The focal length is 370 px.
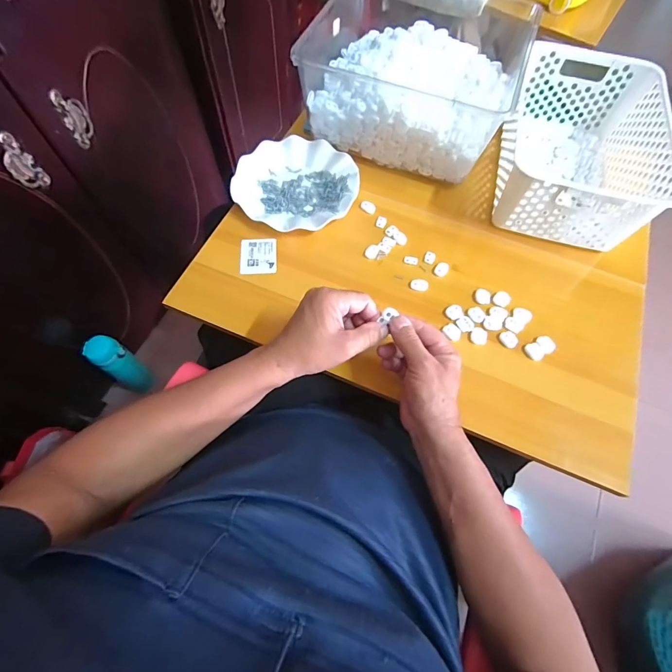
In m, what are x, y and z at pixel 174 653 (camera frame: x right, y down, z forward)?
(-0.075, 0.148, 0.173)

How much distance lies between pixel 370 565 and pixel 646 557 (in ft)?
2.579

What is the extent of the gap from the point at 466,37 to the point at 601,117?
52.7cm

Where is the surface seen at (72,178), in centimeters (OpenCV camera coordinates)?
(-44.2, -26.4, 62.2)

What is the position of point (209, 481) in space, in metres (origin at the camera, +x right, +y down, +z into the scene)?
(-0.103, 0.118, 0.302)

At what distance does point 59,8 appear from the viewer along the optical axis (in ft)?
1.639

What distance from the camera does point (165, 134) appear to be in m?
0.767

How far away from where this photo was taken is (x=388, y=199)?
0.591 m

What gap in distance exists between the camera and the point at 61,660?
161 millimetres

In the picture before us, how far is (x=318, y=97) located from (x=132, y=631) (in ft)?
2.101

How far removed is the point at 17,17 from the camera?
1.523 ft

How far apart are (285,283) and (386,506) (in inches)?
12.11

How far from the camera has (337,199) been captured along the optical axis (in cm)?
55.0

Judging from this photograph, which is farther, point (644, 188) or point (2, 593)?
point (644, 188)

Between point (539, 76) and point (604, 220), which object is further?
point (539, 76)

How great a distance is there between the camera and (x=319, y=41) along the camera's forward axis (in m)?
0.559

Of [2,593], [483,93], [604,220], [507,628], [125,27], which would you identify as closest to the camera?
[2,593]

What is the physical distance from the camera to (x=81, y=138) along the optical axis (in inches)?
23.50

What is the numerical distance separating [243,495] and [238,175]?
462 mm

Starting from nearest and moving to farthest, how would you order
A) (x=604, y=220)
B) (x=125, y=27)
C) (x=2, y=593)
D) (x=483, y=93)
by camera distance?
(x=2, y=593) → (x=604, y=220) → (x=483, y=93) → (x=125, y=27)

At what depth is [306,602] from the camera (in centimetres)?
22.0

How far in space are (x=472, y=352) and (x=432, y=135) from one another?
12.13 inches
